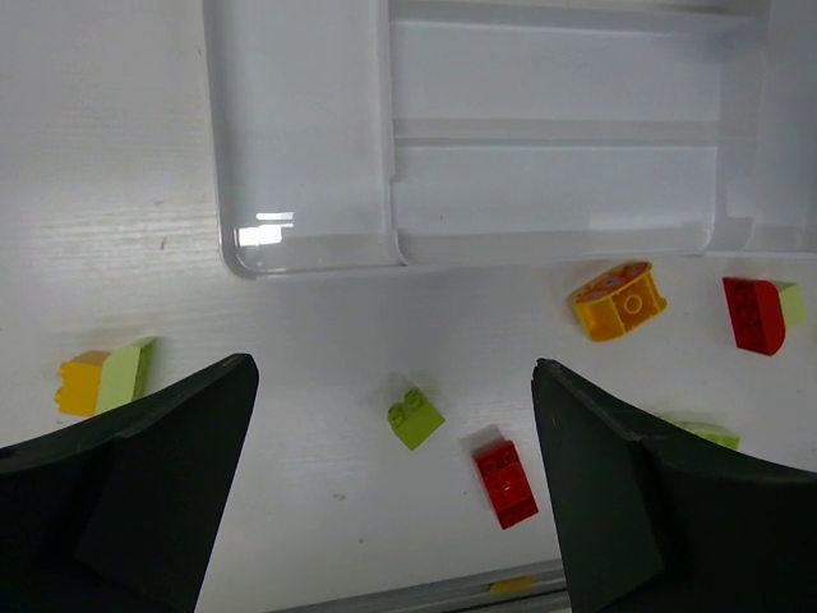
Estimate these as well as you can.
How far forward must the end effector still travel before its fingertips draw even with the lime green brick at x=415, y=418 (centimeters)?
About 7.7 centimeters, forward only.

How far forward must the end effector still travel before its fingertips draw even with the white tray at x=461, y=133 (centimeters)?
About 22.9 centimeters, forward only.

Is the gripper's aim off the white tray by no more than 3 centimeters? Write 1 for yes and 0 for no.
0

The lime green brick at x=415, y=418 sideways from the fingers: how far (centimeters)?
Close to 1.0 centimeters to the right.

